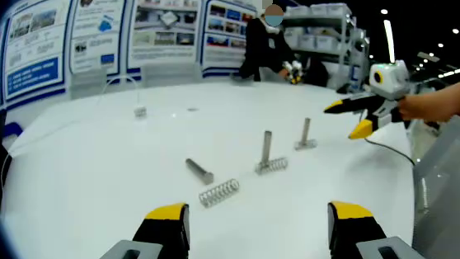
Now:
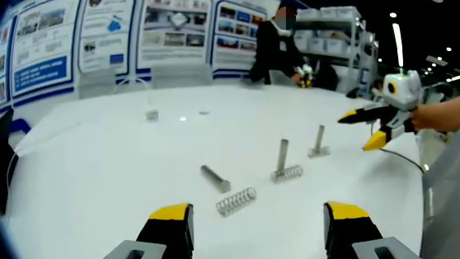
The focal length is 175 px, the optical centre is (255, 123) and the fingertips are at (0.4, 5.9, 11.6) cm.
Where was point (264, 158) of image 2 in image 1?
[248, 152]
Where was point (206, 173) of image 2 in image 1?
[190, 166]
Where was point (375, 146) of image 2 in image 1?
[361, 135]
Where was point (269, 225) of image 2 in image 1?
[252, 216]
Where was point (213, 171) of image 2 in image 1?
[197, 164]
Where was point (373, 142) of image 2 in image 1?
[358, 130]
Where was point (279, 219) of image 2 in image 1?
[263, 210]
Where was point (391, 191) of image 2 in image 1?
[380, 182]
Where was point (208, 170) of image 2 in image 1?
[192, 163]
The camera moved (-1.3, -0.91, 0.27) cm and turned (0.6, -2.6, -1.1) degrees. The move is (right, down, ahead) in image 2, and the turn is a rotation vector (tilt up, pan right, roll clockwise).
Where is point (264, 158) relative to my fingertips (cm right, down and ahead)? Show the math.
Match in image 1: (248, 152)
Lens distortion: small
Without the rotation = (248, 152) rotated by (-0.6, 2.6, 1.1) degrees = (255, 154)
Parallax in x = 255 − 264 = -9 px, too small to triangulate
Estimated depth ≈ 31.0 cm
Right of the camera ≈ 1.6 cm
Down from the camera ≈ 6.4 cm
Offset = (right, down, depth) − fingertips = (1.6, 6.4, 31.0) − (0.4, 5.9, 11.6) = (1.2, 0.5, 19.4) cm
If I closed now, would that point be between the fingertips? no
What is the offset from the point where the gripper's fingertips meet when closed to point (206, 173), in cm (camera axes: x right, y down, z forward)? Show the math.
Match in image 1: (190, 166)
Lens distortion: small
Without the rotation = (190, 166) rotated by (-0.6, 2.6, 1.1) degrees = (198, 166)
Parallax in x = 198 − 206 = -8 px, too small to triangulate
Estimated depth ≈ 23.6 cm
Right of the camera ≈ -7.0 cm
Down from the camera ≈ 7.2 cm
Offset = (right, down, depth) − fingertips = (-7.0, 7.2, 23.6) − (0.4, 5.9, 11.6) = (-7.4, 1.3, 12.0) cm
If I closed now, would that point be between the fingertips? no
